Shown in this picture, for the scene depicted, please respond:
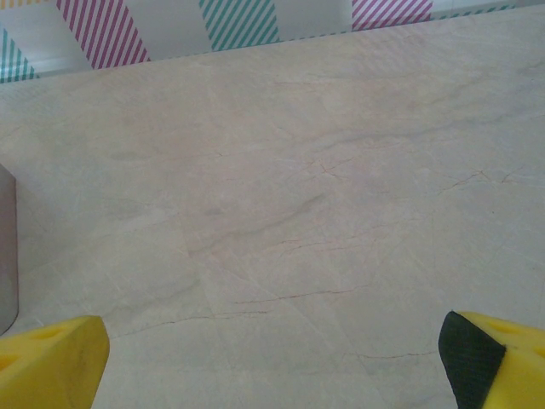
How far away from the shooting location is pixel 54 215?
0.26 meters

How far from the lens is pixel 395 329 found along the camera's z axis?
0.523 ft

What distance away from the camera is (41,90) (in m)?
0.42

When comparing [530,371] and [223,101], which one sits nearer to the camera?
[530,371]

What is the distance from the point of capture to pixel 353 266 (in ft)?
0.61

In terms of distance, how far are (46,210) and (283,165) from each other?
0.19 metres

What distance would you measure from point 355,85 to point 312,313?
8.52 inches

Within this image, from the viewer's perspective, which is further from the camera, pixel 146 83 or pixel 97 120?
pixel 146 83

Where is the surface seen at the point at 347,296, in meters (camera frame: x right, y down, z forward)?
(0.041, 0.047, 0.175)

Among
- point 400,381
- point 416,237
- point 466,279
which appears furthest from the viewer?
point 416,237

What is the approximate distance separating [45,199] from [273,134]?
195mm

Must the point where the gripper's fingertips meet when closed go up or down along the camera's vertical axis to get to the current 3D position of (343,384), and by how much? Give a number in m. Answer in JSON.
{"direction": "down", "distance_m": 0.045}

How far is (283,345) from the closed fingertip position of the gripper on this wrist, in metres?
0.08

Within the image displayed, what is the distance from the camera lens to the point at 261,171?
0.814ft

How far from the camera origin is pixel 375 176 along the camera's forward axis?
225 mm

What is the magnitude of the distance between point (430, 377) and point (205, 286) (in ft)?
0.40

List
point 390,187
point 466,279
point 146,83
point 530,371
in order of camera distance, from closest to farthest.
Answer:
point 530,371 < point 466,279 < point 390,187 < point 146,83

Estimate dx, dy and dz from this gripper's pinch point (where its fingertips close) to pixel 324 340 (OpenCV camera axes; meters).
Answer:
(0.026, 0.030, 0.069)

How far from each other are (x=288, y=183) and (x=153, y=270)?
10.6 centimetres

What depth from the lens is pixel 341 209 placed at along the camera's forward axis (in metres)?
0.21

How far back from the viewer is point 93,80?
1.350 ft

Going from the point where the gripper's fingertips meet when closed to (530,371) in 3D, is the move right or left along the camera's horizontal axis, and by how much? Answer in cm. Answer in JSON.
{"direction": "right", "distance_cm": 4.8}

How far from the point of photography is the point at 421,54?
1.042 feet

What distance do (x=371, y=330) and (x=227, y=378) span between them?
0.07 m

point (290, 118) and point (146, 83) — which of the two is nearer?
point (290, 118)

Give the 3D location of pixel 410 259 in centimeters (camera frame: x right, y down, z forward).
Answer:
(7.8, 2.9, 18.2)

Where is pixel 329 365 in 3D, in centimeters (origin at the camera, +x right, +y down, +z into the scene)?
(2.8, 7.4, 15.4)
